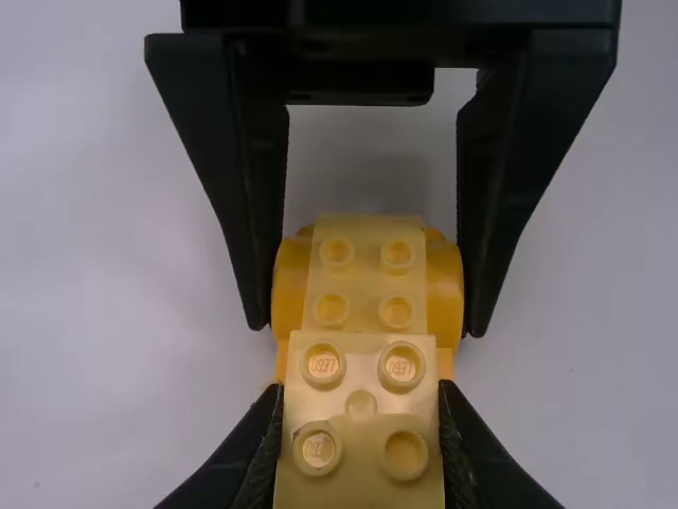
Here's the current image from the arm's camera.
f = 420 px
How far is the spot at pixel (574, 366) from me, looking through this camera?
13.7 centimetres
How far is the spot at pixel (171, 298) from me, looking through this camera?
15.3 centimetres
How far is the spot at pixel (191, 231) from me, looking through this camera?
16.7 centimetres
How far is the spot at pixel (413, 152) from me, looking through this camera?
18.3 centimetres
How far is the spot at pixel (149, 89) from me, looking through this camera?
20.8 centimetres
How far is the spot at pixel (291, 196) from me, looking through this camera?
17.4 centimetres
